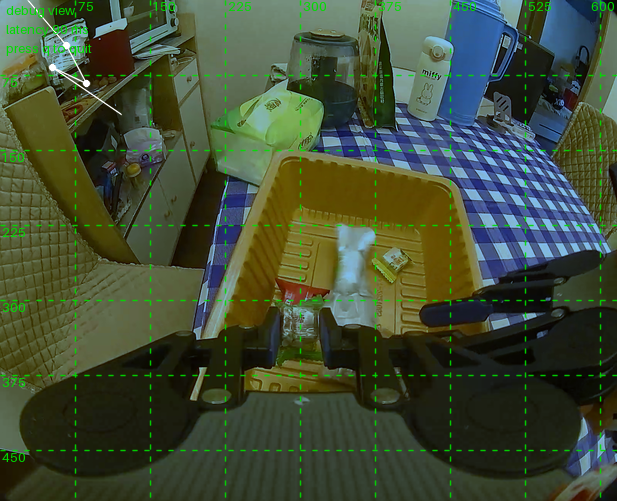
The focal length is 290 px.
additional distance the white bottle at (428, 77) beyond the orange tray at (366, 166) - 15.6cm.
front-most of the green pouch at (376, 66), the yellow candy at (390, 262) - The yellow candy.
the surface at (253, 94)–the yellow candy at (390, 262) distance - 121.1cm.
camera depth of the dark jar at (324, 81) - 39.8cm.
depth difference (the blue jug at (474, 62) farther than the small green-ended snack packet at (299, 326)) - 30.2cm.
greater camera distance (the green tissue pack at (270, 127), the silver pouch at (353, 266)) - The green tissue pack.
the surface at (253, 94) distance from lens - 120.8cm.
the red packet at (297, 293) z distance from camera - 24.4cm.
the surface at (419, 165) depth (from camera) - 42.5cm.
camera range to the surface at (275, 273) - 28.1cm.
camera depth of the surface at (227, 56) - 105.9cm.
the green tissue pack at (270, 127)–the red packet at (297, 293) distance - 19.7cm.
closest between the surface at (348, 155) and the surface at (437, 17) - The surface at (348, 155).
